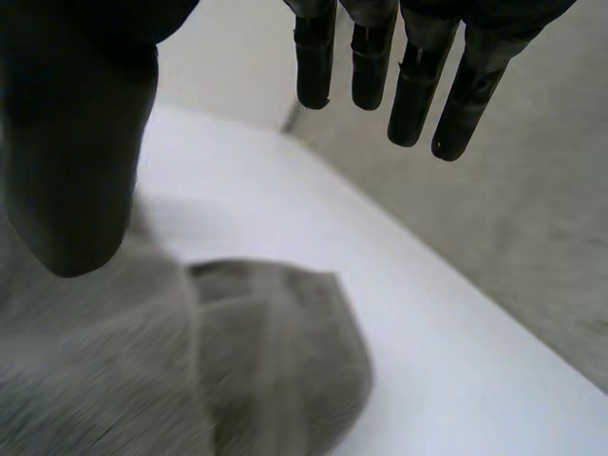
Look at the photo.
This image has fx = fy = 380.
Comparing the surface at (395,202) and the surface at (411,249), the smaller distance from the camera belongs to the surface at (411,249).
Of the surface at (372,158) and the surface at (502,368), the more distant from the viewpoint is the surface at (372,158).
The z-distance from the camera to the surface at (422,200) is 733 mm.
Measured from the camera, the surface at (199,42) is 730 mm away.
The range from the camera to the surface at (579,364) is 551 mm.
